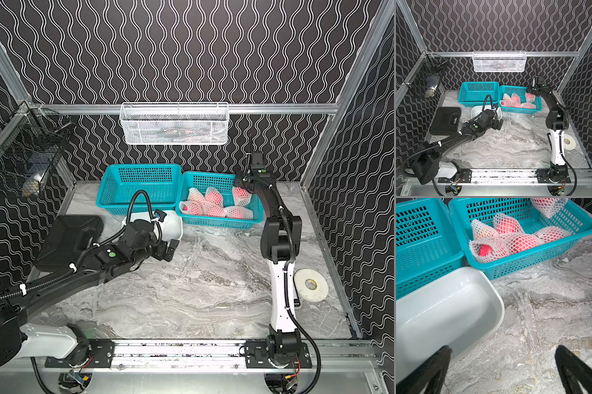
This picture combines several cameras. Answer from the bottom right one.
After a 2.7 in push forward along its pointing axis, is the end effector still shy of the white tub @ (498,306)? yes
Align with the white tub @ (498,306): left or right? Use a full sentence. Measured against the claw, the white tub @ (498,306) lies left.
